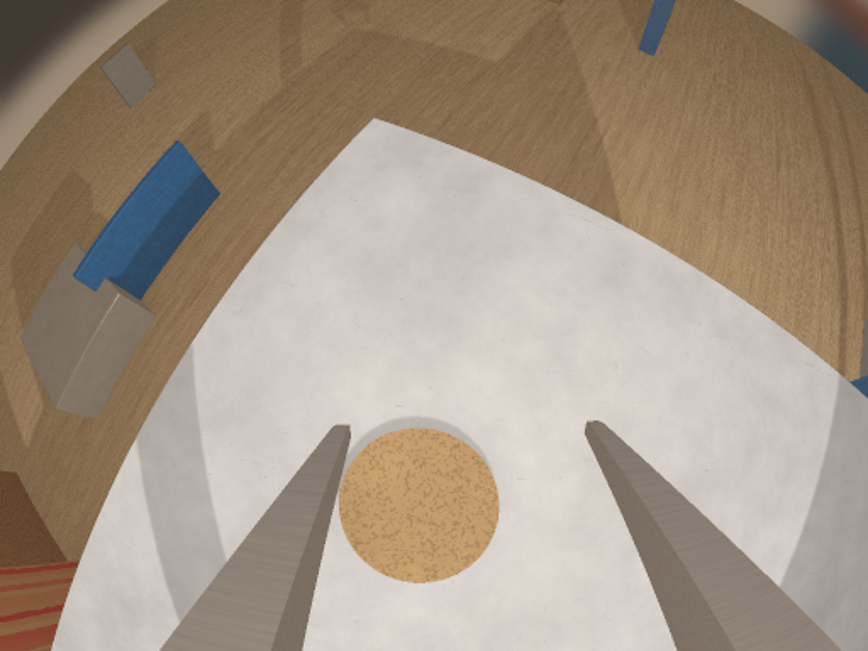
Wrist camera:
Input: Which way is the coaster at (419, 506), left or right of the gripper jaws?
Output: I'm going with left.
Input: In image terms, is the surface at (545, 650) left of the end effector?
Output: No
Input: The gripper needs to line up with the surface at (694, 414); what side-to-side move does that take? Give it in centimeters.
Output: 16.8 cm to the right, roughly.
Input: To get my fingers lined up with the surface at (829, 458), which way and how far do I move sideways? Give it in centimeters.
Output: Estimate: 31.7 cm to the right.
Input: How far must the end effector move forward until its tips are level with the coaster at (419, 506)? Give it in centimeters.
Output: It's 8.8 cm.
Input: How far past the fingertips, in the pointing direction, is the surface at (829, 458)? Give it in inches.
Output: Around 2.8 in to go.
